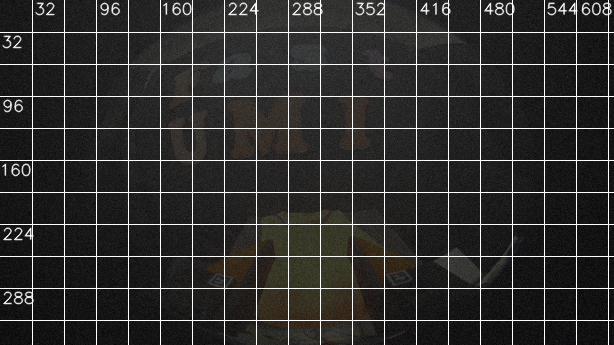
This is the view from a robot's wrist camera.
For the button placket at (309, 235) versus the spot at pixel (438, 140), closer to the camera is the button placket at (309, 235).
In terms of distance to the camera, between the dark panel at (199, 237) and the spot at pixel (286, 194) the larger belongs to the spot at pixel (286, 194).
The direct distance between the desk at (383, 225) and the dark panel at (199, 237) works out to sixty-five centimetres.
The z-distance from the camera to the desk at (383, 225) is forty-five centimetres.
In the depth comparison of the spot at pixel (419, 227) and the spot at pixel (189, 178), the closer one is the spot at pixel (189, 178).
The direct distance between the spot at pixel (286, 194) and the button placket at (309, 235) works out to forty-nine centimetres.
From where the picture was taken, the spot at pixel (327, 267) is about twenty-seven centimetres away.
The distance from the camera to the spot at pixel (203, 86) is sixty centimetres.
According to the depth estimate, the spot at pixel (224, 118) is sixty-eight centimetres from the camera.
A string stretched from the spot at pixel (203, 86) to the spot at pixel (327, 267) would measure one hundred twelve centimetres.
